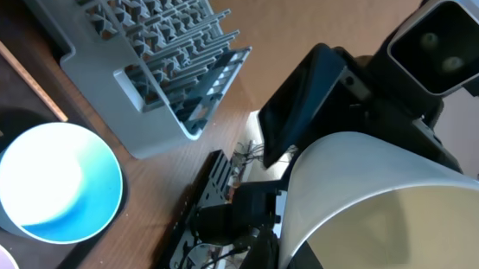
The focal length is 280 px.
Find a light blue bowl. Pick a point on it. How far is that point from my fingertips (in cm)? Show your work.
Where the fingertips would meet: pixel (273, 242), depth: about 9.5 cm
Light blue bowl: pixel (60, 176), depth: about 30.8 cm
Forward = object depth - fingertip depth = 30.8 - 9.5 = 21.3 cm
Right of the fingertips: about -23.8 cm
Down from the fingertips: about 0.3 cm
Distance = sqrt(forward^2 + right^2 + down^2) = sqrt(21.3^2 + (-23.8)^2 + 0.3^2) = 31.9 cm
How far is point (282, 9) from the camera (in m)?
0.78
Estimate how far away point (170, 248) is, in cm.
43.3
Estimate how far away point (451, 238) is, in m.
0.10
